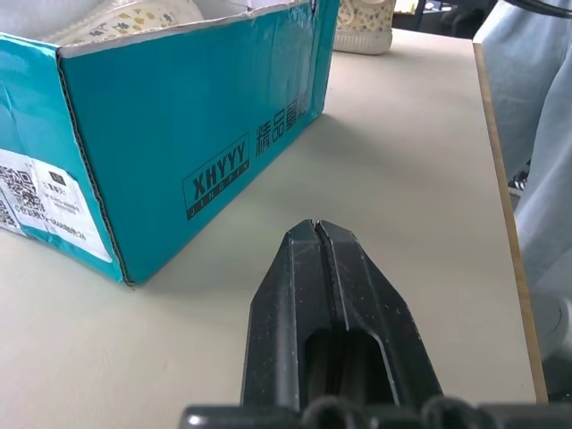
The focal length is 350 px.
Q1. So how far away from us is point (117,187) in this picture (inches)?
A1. 4.7 inches, roughly.

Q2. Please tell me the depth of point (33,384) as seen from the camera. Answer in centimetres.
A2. Estimated at 10.9 centimetres.

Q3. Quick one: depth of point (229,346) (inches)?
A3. Maybe 4.9 inches.

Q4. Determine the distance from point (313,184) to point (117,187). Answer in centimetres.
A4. My estimate is 11.5 centimetres.

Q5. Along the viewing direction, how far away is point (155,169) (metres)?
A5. The depth is 0.133 metres.

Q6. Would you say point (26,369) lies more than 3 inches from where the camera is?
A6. yes

